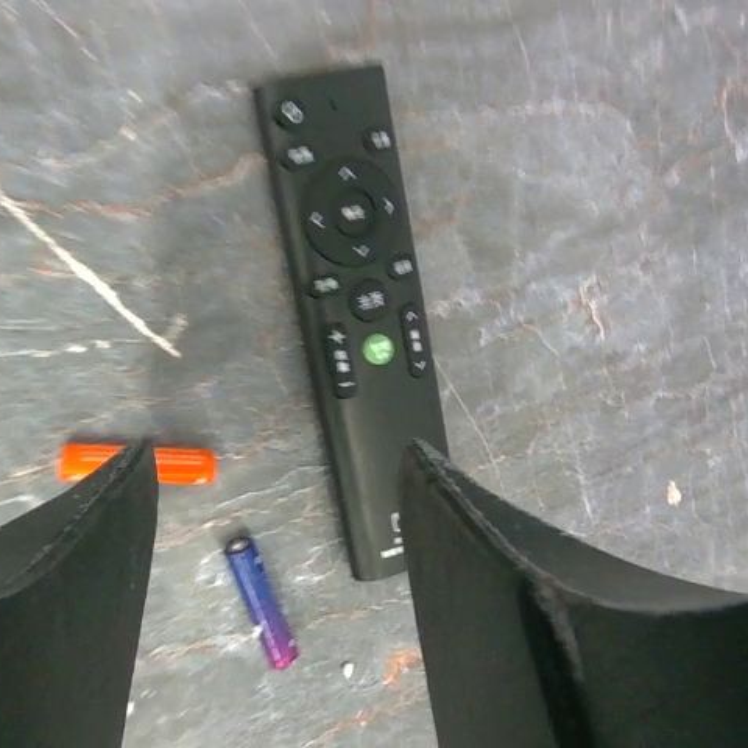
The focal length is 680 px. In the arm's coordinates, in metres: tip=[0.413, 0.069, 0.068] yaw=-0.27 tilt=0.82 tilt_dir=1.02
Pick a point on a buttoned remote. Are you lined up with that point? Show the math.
Buttoned remote: pixel (356, 312)
Spot straight below the gripper: (227, 414)
Error right in the picture ≈ 0.035 m
Error up in the picture ≈ 0.030 m
Picture right, in the arm's axes = (cos(yaw), sin(yaw)) = (cos(-0.27), sin(-0.27)) = (0.964, -0.267)
Picture up, in the arm's axes = (-sin(yaw), cos(yaw)) = (0.267, 0.964)
Move = error right × picture right + error up × picture up = 0.035 × (0.964, -0.267) + 0.030 × (0.267, 0.964) = (0.042, 0.020) m
New position = tip + move = (0.413, 0.069) + (0.042, 0.020) = (0.455, 0.089) m
Distance to move = √(0.042² + 0.020²) = 0.047 m
Lined up (within 0.02 m)? 0.047 ≥ 0.02, so no
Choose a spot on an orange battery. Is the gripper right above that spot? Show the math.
Orange battery: pixel (181, 465)
Spot straight below the gripper: (227, 414)
Error right in the picture ≈ -0.015 m
Error up in the picture ≈ -0.013 m
Picture right, in the arm's axes = (cos(yaw), sin(yaw)) = (cos(-0.27), sin(-0.27)) = (0.964, -0.267)
Picture up, in the arm's axes = (-sin(yaw), cos(yaw)) = (0.267, 0.964)
Move = error right × picture right + error up × picture up = -0.015 × (0.964, -0.267) + (-0.013) × (0.267, 0.964) = (-0.018, -0.009) m
New position = tip + move = (0.413, 0.069) + (-0.018, -0.009) = (0.395, 0.060) m
Distance to move = √((-0.018)² + (-0.009)²) = 0.02012 m
Lined up (within 0.02 m)? 0.02012 ≥ 0.02, so no
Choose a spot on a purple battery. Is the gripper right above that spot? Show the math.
Purple battery: pixel (259, 600)
Spot straight below the gripper: (227, 414)
Error right in the picture ≈ 0.008 m
Error up in the picture ≈ -0.057 m
Picture right, in the arm's axes = (cos(yaw), sin(yaw)) = (cos(-0.27), sin(-0.27)) = (0.964, -0.267)
Picture up, in the arm's axes = (-sin(yaw), cos(yaw)) = (0.267, 0.964)
Move = error right × picture right + error up × picture up = 0.008 × (0.964, -0.267) + (-0.057) × (0.267, 0.964) = (-0.008, -0.057) m
New position = tip + move = (0.413, 0.069) + (-0.008, -0.057) = (0.405, 0.012) m
Distance to move = √((-0.008)² + (-0.057)²) = 0.058 m
Lined up (within 0.02 m)? 0.058 ≥ 0.02, so no
